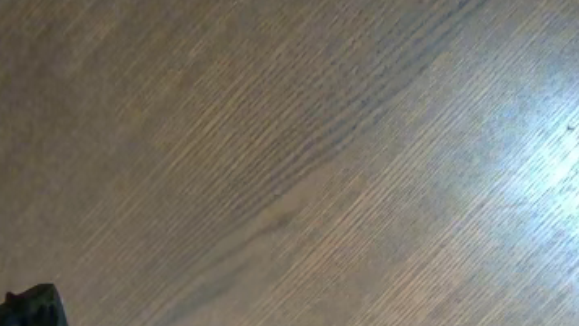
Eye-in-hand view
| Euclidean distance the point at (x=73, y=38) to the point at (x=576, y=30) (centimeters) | 26 |
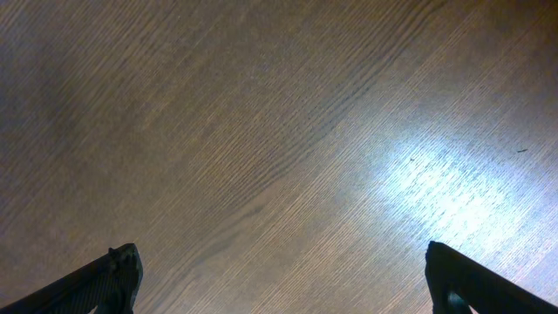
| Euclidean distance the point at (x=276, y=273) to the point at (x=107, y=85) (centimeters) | 25 |
